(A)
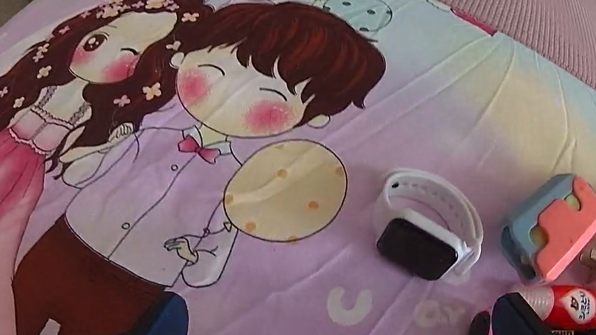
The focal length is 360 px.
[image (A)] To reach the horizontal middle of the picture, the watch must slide left.
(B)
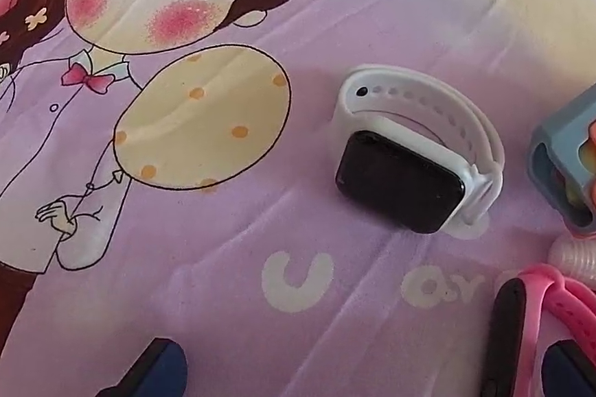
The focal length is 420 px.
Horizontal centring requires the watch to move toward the left.
